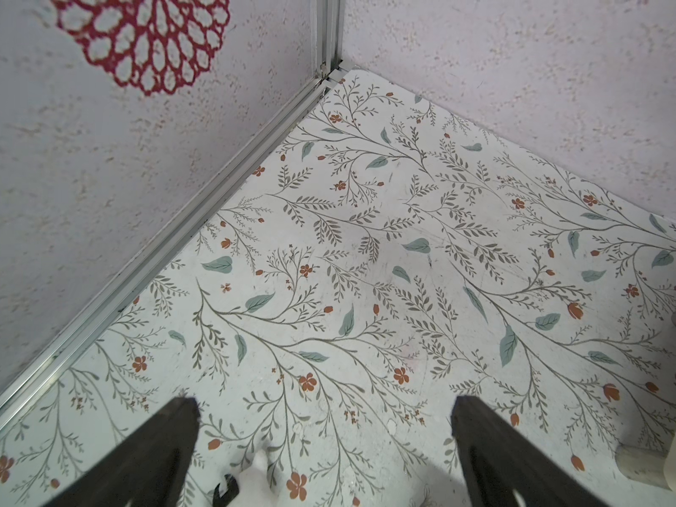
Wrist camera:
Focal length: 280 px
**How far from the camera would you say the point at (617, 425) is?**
That's 0.27 m.

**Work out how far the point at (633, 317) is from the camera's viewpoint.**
I'd estimate 0.30 m.

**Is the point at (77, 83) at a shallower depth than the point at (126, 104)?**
yes

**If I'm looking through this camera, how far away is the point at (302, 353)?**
Depth: 0.28 m.

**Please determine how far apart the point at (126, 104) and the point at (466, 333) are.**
Roughly 0.39 m.

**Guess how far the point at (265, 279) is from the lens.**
Its depth is about 0.30 m.

